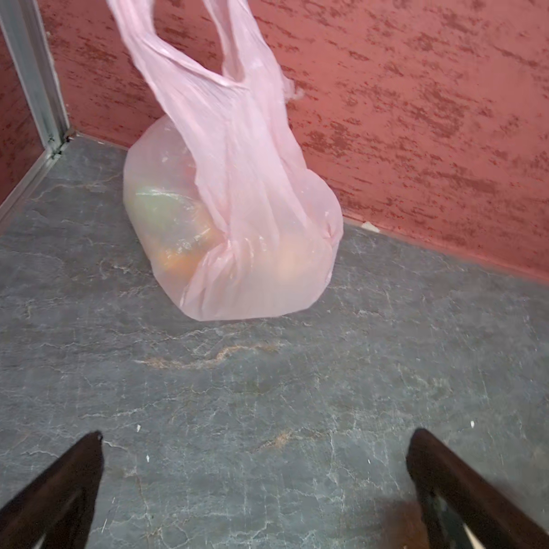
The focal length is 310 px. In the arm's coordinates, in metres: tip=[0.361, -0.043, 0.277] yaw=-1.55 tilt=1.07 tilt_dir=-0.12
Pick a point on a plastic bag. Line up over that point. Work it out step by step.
Plastic bag: at (236, 216)
Where the gripper would land: (189, 483)
Offset right in the image: about 0.011 m
Offset up in the image: about 0.193 m
Image right, in the arm's axes = (cos(yaw), sin(yaw)) = (cos(-1.55), sin(-1.55)) = (0.021, -1.000)
Image up, in the arm's axes = (-sin(yaw), cos(yaw)) = (1.000, 0.021)
Move = offset right * image right + offset up * image up = 0.011 * (0.021, -1.000) + 0.193 * (1.000, 0.021) = (0.193, -0.007) m
New position = tip + move = (0.361, -0.043) + (0.193, -0.007) = (0.554, -0.050) m
Distance to move = sqrt(0.193^2 + (-0.007)^2) = 0.193 m
Already lined up (within 0.02 m)? 0.193 >= 0.02, so no
